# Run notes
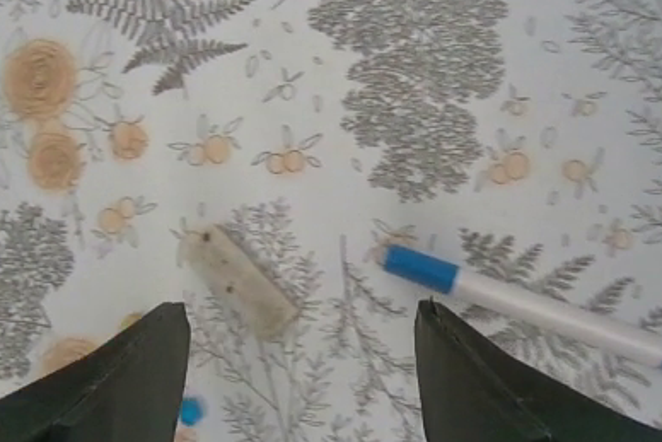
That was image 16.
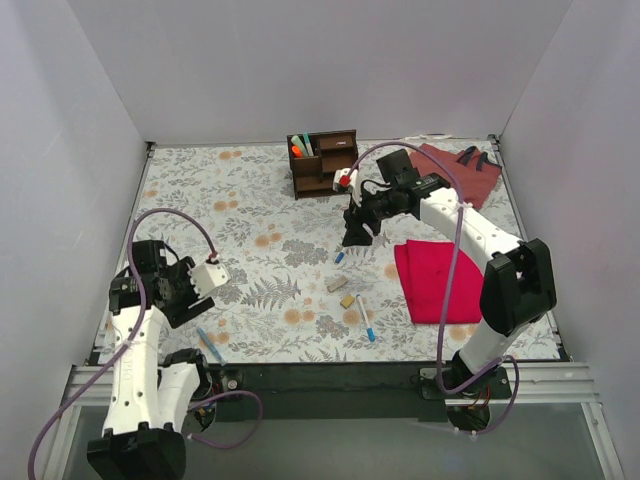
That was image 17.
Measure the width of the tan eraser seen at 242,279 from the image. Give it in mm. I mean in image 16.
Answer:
22
